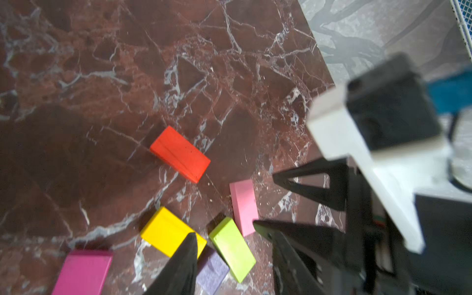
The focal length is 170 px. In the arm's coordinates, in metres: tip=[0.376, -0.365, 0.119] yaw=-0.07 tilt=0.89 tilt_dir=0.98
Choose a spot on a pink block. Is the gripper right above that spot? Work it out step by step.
Pink block: at (241, 188)
Spot straight below the gripper: (184, 219)
Error right in the picture ≈ 0.069 m
Error up in the picture ≈ 0.032 m
Picture right, in the arm's axes = (cos(yaw), sin(yaw)) = (cos(-0.07), sin(-0.07)) = (0.998, -0.070)
Picture up, in the arm's axes = (-sin(yaw), cos(yaw)) = (0.070, 0.998)
Move = error right · picture right + error up · picture up = 0.069 · (0.998, -0.070) + 0.032 · (0.070, 0.998) = (0.071, 0.027) m
Target = tip + move = (0.376, -0.365) + (0.071, 0.027) = (0.447, -0.338) m
Length of the move = √(0.071² + 0.027²) = 0.076 m
Lined up (within 0.02 m)? 0.076 ≥ 0.02, so no
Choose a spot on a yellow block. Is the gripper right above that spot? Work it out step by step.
Yellow block: at (166, 230)
Spot straight below the gripper: (184, 219)
Error right in the picture ≈ -0.021 m
Error up in the picture ≈ -0.006 m
Picture right, in the arm's axes = (cos(yaw), sin(yaw)) = (cos(-0.07), sin(-0.07)) = (0.998, -0.070)
Picture up, in the arm's axes = (-sin(yaw), cos(yaw)) = (0.070, 0.998)
Move = error right · picture right + error up · picture up = -0.021 · (0.998, -0.070) + (-0.006) · (0.070, 0.998) = (-0.021, -0.005) m
Target = tip + move = (0.376, -0.365) + (-0.021, -0.005) = (0.355, -0.370) m
Length of the move = √((-0.021)² + (-0.005)²) = 0.022 m
Lined up (within 0.02 m)? 0.022 ≥ 0.02, so no
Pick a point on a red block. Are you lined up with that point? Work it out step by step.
Red block: at (171, 146)
Spot straight below the gripper: (184, 219)
Error right in the picture ≈ -0.024 m
Error up in the picture ≈ 0.070 m
Picture right, in the arm's axes = (cos(yaw), sin(yaw)) = (cos(-0.07), sin(-0.07)) = (0.998, -0.070)
Picture up, in the arm's axes = (-sin(yaw), cos(yaw)) = (0.070, 0.998)
Move = error right · picture right + error up · picture up = -0.024 · (0.998, -0.070) + 0.070 · (0.070, 0.998) = (-0.019, 0.072) m
Target = tip + move = (0.376, -0.365) + (-0.019, 0.072) = (0.357, -0.293) m
Length of the move = √((-0.019)² + 0.072²) = 0.074 m
Lined up (within 0.02 m)? 0.074 ≥ 0.02, so no
